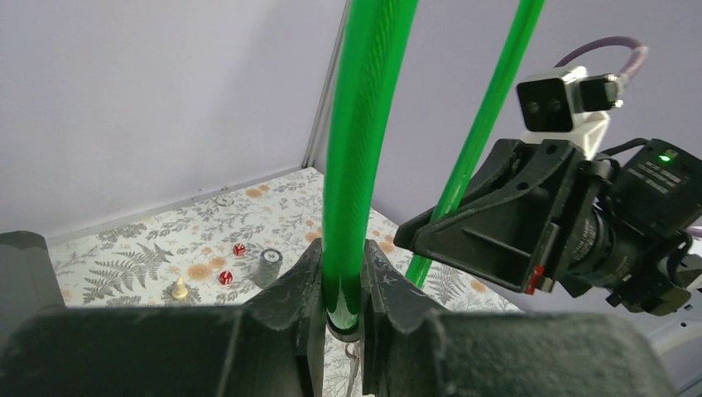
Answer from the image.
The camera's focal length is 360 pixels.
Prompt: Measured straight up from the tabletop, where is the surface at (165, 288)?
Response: 0 mm.

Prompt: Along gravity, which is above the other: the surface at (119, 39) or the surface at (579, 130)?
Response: The surface at (579, 130).

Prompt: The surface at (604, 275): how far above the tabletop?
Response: 386 mm.

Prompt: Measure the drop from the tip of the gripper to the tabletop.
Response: 421 mm.

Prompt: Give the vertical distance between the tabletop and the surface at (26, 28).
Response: 338 mm.

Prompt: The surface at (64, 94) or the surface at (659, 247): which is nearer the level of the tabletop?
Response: The surface at (64, 94).

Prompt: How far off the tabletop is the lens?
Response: 513 mm.

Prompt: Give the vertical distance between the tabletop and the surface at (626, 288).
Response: 373 mm.

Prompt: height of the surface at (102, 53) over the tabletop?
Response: 312 mm.

